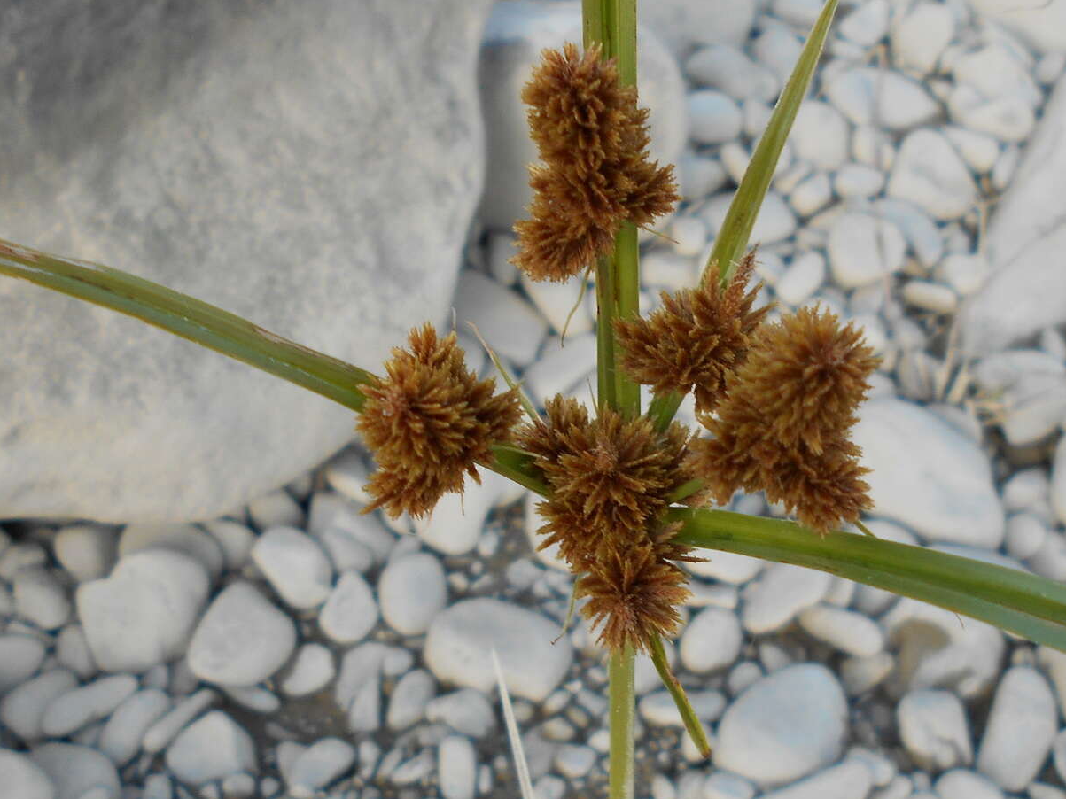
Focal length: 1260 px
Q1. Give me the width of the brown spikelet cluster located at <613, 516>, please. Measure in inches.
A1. 0.8 inches

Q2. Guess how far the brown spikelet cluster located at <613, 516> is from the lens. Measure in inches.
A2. 6.6 inches

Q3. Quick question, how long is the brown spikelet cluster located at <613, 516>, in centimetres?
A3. 3.4 centimetres

